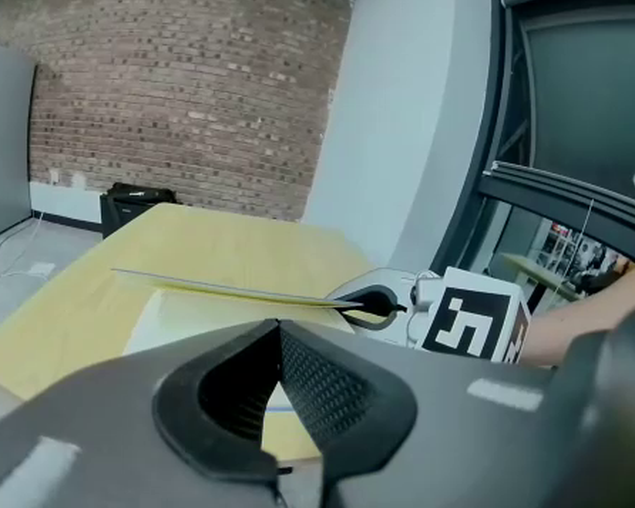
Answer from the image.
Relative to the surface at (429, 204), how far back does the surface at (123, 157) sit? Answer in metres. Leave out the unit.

1.62

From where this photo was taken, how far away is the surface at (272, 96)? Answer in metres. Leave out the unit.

5.74

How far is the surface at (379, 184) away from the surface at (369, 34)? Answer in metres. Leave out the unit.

4.66

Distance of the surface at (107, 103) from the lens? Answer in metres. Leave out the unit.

4.02

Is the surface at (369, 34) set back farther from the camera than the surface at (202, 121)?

No

